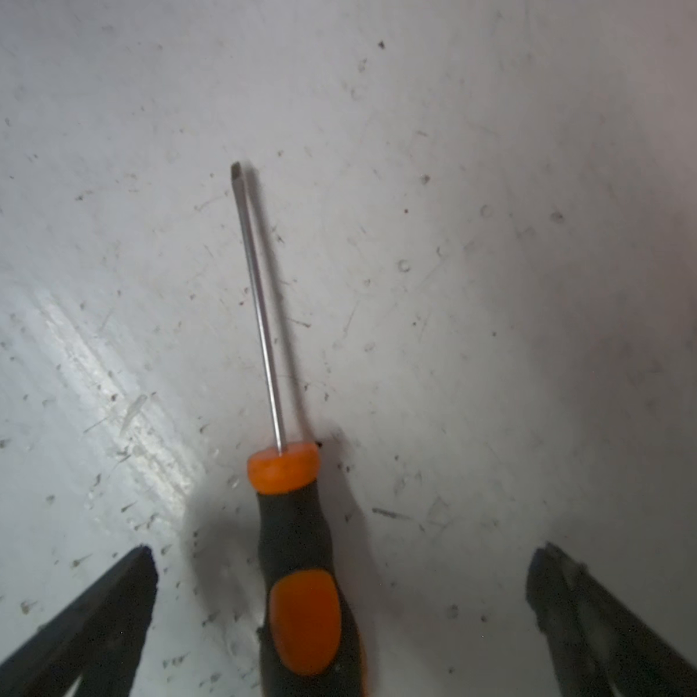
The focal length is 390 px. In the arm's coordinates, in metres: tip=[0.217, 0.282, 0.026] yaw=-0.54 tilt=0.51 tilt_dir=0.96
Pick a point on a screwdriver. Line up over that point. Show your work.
Screwdriver: pixel (311, 651)
Spot straight below the gripper: (339, 534)
Offset right in the picture ≈ -0.007 m
Offset up in the picture ≈ -0.017 m
Picture right, in the arm's axes = (cos(yaw), sin(yaw)) = (cos(-0.54), sin(-0.54)) = (0.858, -0.514)
Picture up, in the arm's axes = (-sin(yaw), cos(yaw)) = (0.514, 0.858)
Move = offset right × picture right + offset up × picture up = -0.007 × (0.858, -0.514) + (-0.017) × (0.514, 0.858) = (-0.015, -0.011) m
New position = tip + move = (0.217, 0.282) + (-0.015, -0.011) = (0.202, 0.271) m
Distance to move = √((-0.015)² + (-0.011)²) = 0.019 m
Lined up before the move (within 0.02 m)? 0.019 < 0.02, so yes
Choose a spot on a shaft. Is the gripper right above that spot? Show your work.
Shaft: pixel (238, 170)
Spot straight below the gripper: (339, 534)
Offset right in the picture ≈ -0.028 m
Offset up in the picture ≈ 0.096 m
Picture right, in the arm's axes = (cos(yaw), sin(yaw)) = (cos(-0.54), sin(-0.54)) = (0.858, -0.514)
Picture up, in the arm's axes = (-sin(yaw), cos(yaw)) = (0.514, 0.858)
Move = offset right × picture right + offset up × picture up = -0.028 × (0.858, -0.514) + 0.096 × (0.514, 0.858) = (0.025, 0.097) m
New position = tip + move = (0.217, 0.282) + (0.025, 0.097) = (0.242, 0.379) m
Distance to move = √(0.025² + 0.097²) = 0.100 m
Lined up (within 0.02 m)? 0.100 ≥ 0.02, so no
